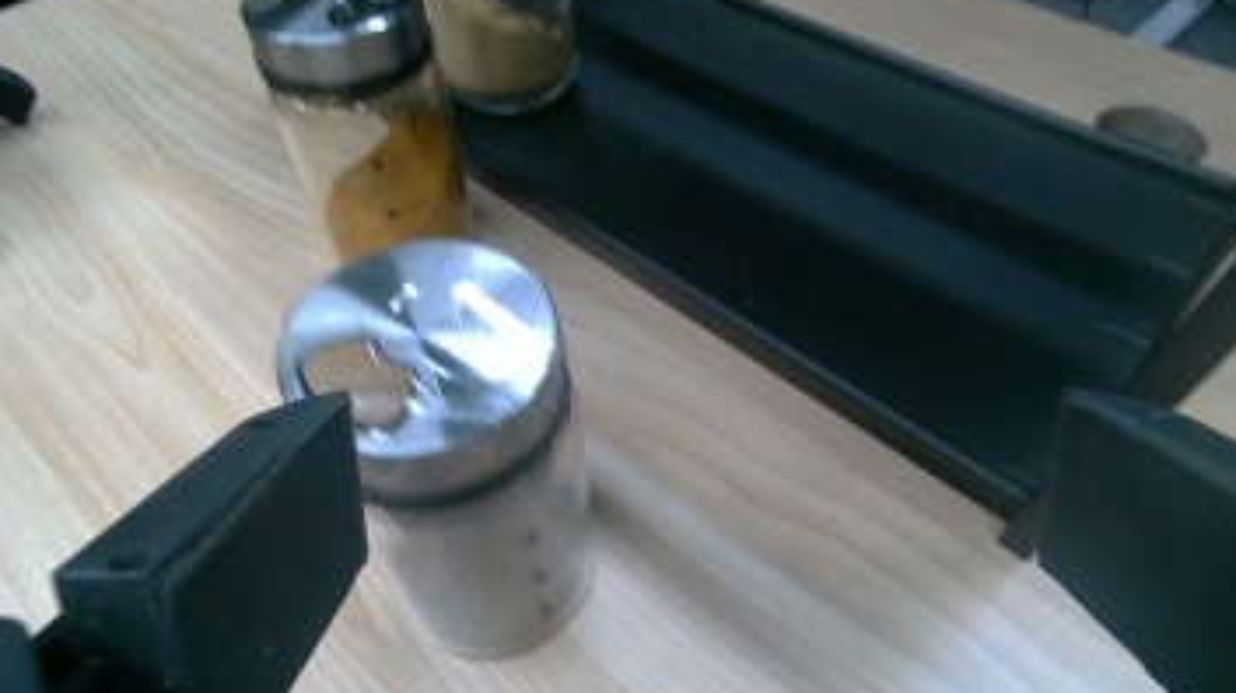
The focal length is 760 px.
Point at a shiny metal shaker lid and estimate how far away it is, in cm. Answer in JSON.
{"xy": [449, 306], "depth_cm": 15.2}
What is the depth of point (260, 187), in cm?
34.0
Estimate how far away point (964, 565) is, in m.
0.212
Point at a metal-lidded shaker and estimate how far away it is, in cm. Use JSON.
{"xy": [330, 8], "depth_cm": 22.7}
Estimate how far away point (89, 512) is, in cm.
23.6
